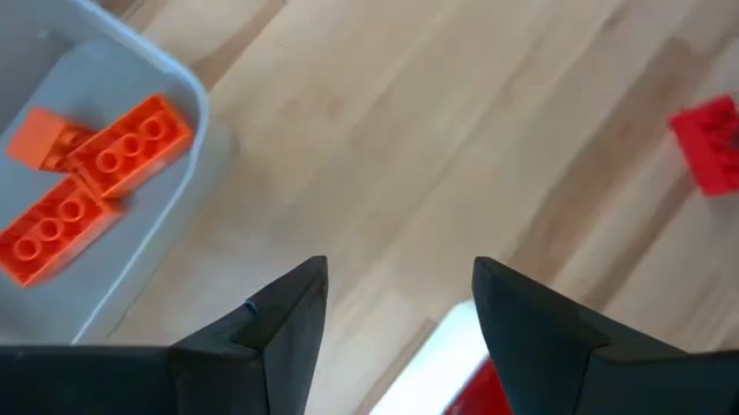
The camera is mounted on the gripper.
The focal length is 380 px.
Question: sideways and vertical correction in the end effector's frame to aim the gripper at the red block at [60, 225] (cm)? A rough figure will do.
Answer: To line the gripper up with the red block at [60, 225] in its own frame, it should move 19cm left and 3cm down.

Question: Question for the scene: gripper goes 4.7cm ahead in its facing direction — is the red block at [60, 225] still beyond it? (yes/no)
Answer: yes

